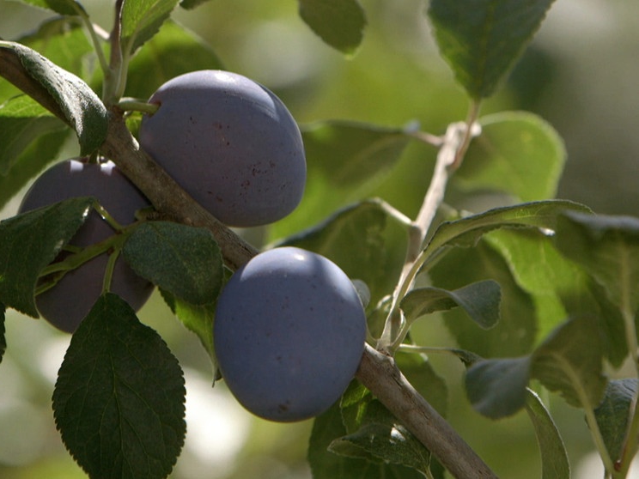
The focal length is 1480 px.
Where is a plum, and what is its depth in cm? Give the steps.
Pixel: (289, 333)
Edge pixels: (282, 421), (294, 247)
Size in pixels = √((294 - 282)² + (421 - 247)²) = 174 px
Actual size ≈ 4.1 cm
Distance from the camera = focal length × actual size / size in pixels = 1480 × 4.1 / 174 = 34.9 cm
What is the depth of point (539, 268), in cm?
47.7
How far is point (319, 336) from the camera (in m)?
0.345
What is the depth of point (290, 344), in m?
0.348
